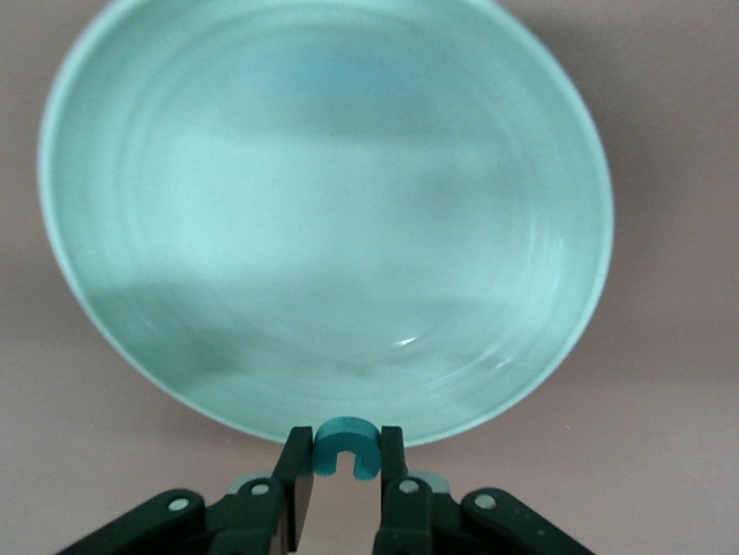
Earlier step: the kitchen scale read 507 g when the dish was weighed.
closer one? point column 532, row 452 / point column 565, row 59 point column 565, row 59
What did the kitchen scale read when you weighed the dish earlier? 507 g
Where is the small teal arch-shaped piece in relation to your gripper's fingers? The teal arch-shaped piece is between the tips of your two gripper fingers.
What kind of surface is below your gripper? A plain, beige-grey surface
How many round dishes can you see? You can see one round dish.
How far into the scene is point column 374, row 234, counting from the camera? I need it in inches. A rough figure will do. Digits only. 7
